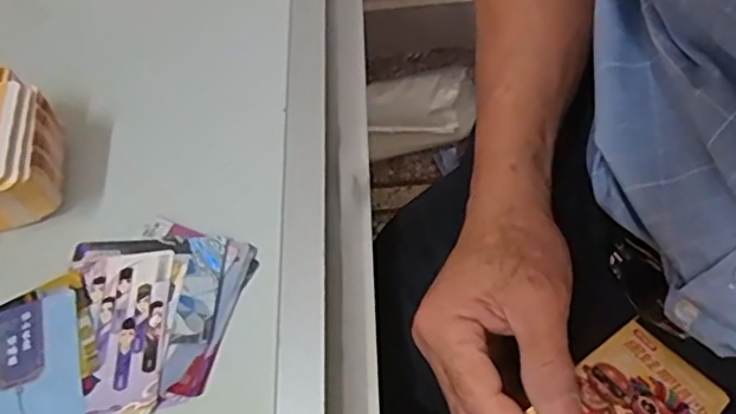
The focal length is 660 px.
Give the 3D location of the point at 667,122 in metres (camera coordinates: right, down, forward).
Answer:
(0.142, -0.040, 0.304)

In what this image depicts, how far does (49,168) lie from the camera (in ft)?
1.274

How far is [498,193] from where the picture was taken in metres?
0.335

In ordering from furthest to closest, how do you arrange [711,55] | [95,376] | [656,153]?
[95,376], [656,153], [711,55]

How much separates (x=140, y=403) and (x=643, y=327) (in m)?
0.267

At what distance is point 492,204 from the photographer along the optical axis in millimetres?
332

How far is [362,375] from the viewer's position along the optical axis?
367mm

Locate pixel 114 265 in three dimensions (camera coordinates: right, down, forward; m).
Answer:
(-0.135, 0.033, 0.373)

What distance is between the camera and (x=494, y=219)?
0.325 metres

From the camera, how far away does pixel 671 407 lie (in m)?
0.319

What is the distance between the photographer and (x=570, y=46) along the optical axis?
370mm

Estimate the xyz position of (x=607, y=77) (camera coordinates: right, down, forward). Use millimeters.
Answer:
(122, -65, 330)

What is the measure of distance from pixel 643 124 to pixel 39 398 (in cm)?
32.4

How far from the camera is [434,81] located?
4.447ft

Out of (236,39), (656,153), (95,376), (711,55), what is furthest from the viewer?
(236,39)

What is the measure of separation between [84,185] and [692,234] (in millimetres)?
335

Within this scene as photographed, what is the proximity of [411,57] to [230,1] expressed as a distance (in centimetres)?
88.8

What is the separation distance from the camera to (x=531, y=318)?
0.294 metres

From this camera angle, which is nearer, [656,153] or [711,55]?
[711,55]

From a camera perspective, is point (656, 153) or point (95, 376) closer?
point (656, 153)

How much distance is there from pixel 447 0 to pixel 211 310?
1.211 m

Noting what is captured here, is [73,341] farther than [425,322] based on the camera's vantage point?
Yes

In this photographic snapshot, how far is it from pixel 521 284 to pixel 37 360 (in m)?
0.246
